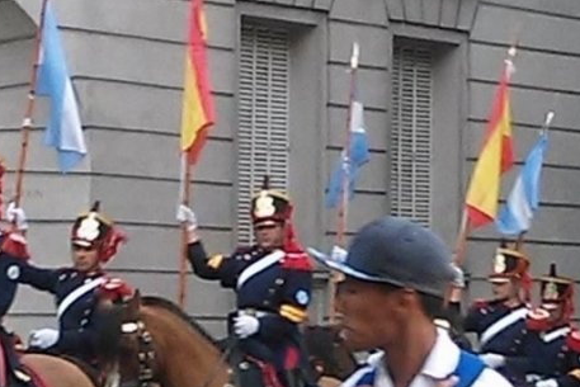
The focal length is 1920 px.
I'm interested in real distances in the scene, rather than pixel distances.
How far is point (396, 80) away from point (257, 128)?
2.21 m

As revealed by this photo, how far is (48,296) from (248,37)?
3.59 m

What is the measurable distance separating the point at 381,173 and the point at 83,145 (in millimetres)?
6155

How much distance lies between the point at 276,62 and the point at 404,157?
7.25 ft

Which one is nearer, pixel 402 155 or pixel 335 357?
pixel 335 357

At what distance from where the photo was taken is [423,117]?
21001mm

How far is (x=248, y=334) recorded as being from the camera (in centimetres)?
1200

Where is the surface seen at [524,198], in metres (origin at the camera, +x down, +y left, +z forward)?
(0.05, -2.13, 17.44)

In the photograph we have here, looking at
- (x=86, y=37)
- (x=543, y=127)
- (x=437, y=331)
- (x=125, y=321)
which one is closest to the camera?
(x=437, y=331)

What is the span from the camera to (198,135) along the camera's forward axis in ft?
47.5

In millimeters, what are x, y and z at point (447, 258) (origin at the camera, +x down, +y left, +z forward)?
(137, -334, 4080)

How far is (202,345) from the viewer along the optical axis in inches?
454

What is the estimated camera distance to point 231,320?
12.3 metres

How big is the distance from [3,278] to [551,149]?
1250 cm

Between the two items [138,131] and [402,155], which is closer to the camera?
[138,131]

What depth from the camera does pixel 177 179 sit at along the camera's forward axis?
694 inches

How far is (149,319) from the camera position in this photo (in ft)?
37.5

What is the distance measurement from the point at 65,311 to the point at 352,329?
8.47 meters

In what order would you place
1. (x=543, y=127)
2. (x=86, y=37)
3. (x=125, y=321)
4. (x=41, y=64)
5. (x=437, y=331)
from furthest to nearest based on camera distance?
(x=543, y=127) → (x=86, y=37) → (x=41, y=64) → (x=125, y=321) → (x=437, y=331)

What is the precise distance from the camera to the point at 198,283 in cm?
1796

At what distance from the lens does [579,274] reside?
2229cm

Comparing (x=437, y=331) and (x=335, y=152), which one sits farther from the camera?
(x=335, y=152)

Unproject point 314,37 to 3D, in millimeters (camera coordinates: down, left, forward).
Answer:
(-1568, -242, 19261)
